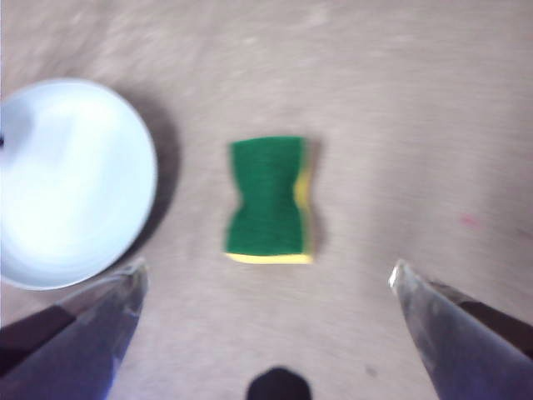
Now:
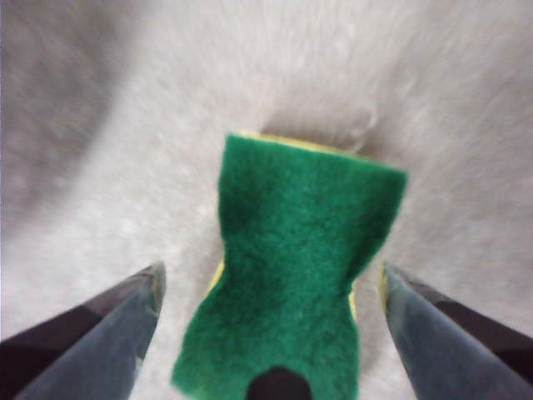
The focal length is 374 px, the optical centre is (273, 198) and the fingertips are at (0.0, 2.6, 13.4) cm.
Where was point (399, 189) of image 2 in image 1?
[300, 144]
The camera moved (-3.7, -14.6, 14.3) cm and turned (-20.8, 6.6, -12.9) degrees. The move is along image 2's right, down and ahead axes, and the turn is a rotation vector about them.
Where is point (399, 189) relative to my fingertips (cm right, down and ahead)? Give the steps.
Same point in image 1: (300, 144)
Lens distortion: small
Without the rotation = (300, 144) rotated by (20.8, -6.6, 12.9) degrees = (287, -4)
Disparity in y = -4 − 189 = -193 px
Pixels from centre = -4 − 198 = -202 px
Depth = (focal length × move down − pixels from centre × move ahead) ÷ disparity = (374 × (-14.6) − (-202) × 14.3) ÷ (-193) = (-5460.4 − (-2888.6)) ÷ (-193) = -2571.8 ÷ (-193) = 13.3 cm
Right of the camera = (x − centre x) × depth ÷ focal length = (399 − 273) × 13.3 ÷ 374 = 4.5 cm
Down from the camera = (y − centre y) × depth ÷ focal length = (189 − 198) × 13.3 ÷ 374 = -0.3 cm
From the fingertips = (right, down, depth) − fingertips = (4.5, -0.3, 13.3) − (0.0, 2.6, 13.4) = (4.5, -2.9, -0.1) cm
Between the fingers? no
